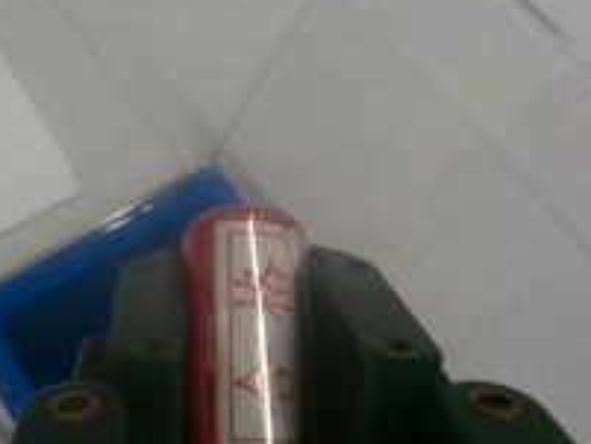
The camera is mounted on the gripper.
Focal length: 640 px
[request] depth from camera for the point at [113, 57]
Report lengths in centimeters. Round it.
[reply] 22 cm
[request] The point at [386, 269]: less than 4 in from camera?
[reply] no
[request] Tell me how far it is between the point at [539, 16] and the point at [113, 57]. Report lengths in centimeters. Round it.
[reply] 17 cm
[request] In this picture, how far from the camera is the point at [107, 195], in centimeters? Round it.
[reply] 19 cm
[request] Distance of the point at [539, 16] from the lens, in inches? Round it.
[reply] 11 in
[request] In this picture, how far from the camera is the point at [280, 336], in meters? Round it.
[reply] 0.09 m
